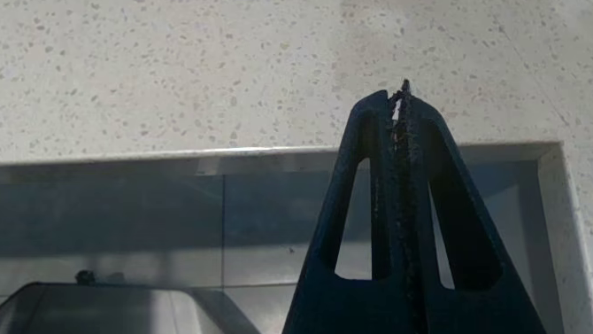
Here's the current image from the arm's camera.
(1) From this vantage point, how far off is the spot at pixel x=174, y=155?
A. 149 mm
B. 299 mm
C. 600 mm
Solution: B
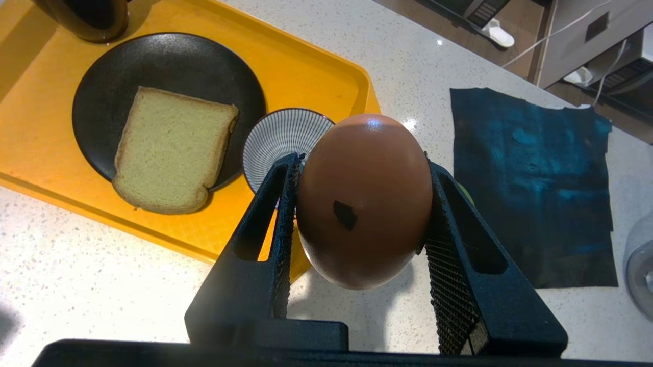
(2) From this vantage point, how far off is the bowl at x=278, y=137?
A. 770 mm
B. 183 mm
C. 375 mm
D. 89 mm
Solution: C
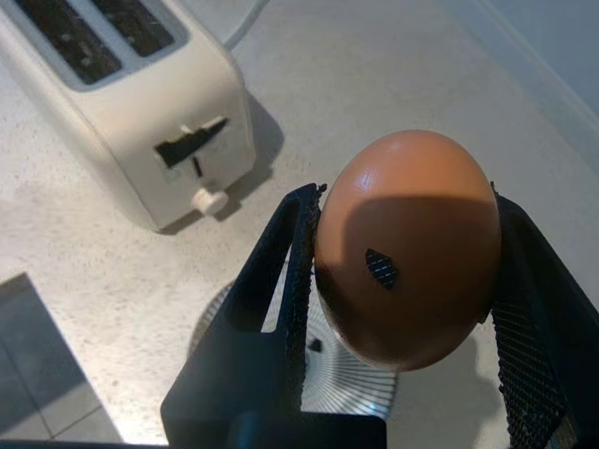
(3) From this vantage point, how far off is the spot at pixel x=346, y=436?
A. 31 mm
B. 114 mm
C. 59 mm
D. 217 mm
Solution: C
